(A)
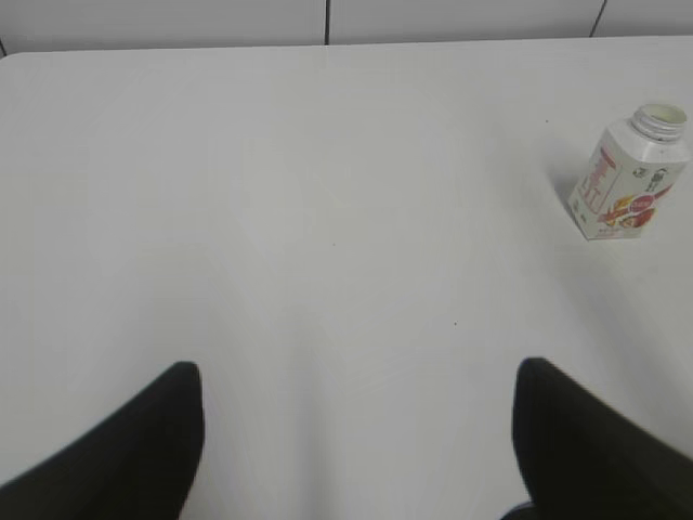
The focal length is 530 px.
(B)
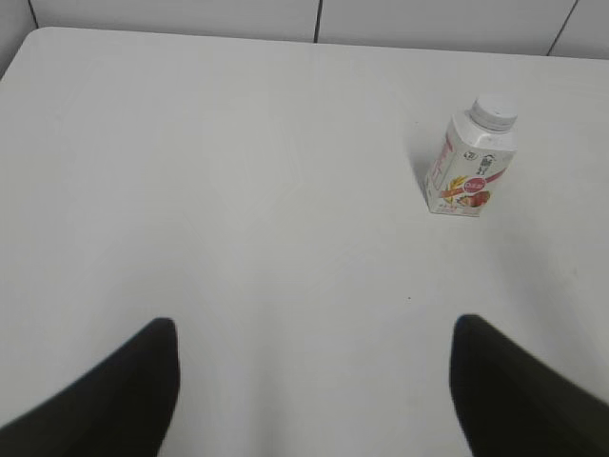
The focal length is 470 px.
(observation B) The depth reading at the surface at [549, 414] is 80 mm.
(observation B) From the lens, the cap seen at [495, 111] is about 420 mm away.
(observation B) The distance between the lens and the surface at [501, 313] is 410 mm.
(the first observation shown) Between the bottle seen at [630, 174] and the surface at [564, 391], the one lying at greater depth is the bottle seen at [630, 174].
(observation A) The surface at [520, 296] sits 435 mm from the camera.
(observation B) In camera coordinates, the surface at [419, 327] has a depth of 393 mm.
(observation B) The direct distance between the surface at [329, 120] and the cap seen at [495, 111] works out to 211 mm.
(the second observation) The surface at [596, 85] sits 699 mm from the camera.
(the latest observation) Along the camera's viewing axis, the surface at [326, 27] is 699 mm out.
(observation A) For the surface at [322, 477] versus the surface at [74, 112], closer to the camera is the surface at [322, 477].
